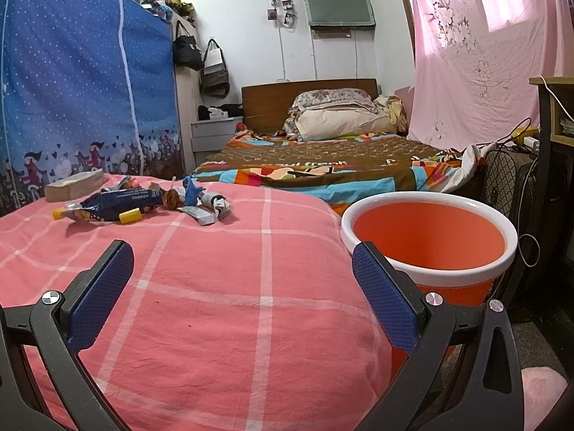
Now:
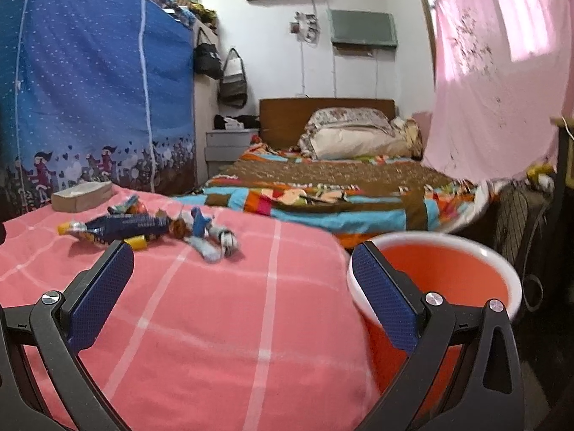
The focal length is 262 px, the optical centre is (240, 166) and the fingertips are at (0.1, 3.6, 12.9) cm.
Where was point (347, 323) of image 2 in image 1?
[346, 271]
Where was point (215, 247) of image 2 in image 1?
[208, 212]
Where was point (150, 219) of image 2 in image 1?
[144, 191]
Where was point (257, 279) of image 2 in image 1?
[252, 235]
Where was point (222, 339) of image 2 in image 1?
[222, 292]
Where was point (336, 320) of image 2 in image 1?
[334, 268]
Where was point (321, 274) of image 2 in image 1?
[315, 228]
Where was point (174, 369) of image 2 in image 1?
[176, 324]
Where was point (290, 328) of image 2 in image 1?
[289, 276]
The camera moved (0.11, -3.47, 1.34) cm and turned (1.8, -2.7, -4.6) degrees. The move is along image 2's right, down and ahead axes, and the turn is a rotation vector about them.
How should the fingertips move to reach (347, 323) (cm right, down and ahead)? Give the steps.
Same point in image 1: (346, 271)
Lens distortion: too large to triangulate
Depth ≈ 20.7 cm
Right of the camera ≈ 10.6 cm
Down from the camera ≈ 15.5 cm
From the fingertips = (right, down, depth) - fingertips = (10.6, 15.5, 20.7) - (0.1, 3.6, 12.9) = (10.5, 11.9, 7.8) cm
Would the fingertips close on that exact spot? no
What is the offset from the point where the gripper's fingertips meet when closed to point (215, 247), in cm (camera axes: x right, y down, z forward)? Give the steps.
Same point in image 1: (208, 212)
Lens distortion: small
Without the rotation = (208, 212) rotated by (-1.8, 2.7, 4.6) degrees = (216, 218)
Disparity in y = 218 - 247 = -29 px
Pixels from centre = 218 - 166 = 52 px
Depth = (focal length · move down - pixels from centre · move ahead) / disparity = (262 · (-3.47) - 52 · 1.34) / (-29) = (-909.14 - 69.68) / (-29) = -978.82 / (-29) = 33.8 cm
Right of the camera ≈ -3.3 cm
Down from the camera ≈ 10.9 cm
From the fingertips = (right, down, depth) - fingertips = (-3.3, 10.9, 33.8) - (0.1, 3.6, 12.9) = (-3.4, 7.3, 20.9) cm
Would the fingertips close on that exact spot? no
